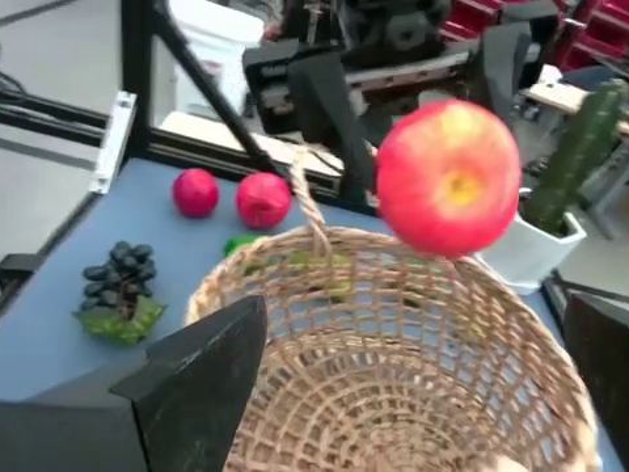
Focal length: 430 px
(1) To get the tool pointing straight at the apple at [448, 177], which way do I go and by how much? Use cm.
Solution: 2.2 centimeters right / 1.6 centimeters up.
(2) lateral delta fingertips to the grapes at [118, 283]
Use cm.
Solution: 28.1 centimeters left.
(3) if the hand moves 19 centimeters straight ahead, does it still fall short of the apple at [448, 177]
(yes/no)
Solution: No.
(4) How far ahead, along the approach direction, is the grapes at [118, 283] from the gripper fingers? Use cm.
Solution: 30.2 centimeters.
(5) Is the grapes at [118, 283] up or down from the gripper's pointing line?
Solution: Down.
